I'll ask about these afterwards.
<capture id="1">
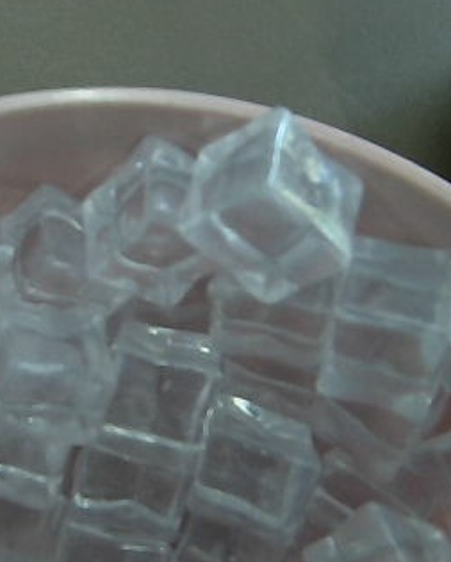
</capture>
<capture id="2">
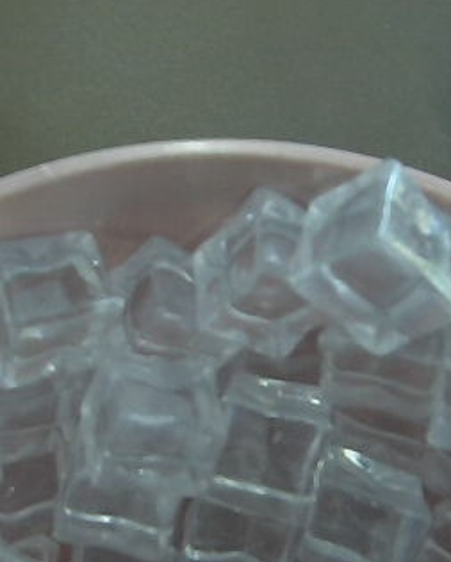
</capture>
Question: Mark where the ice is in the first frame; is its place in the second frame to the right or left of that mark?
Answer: right

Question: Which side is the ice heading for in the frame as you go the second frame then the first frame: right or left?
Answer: left

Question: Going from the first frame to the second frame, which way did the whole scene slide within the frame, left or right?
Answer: right

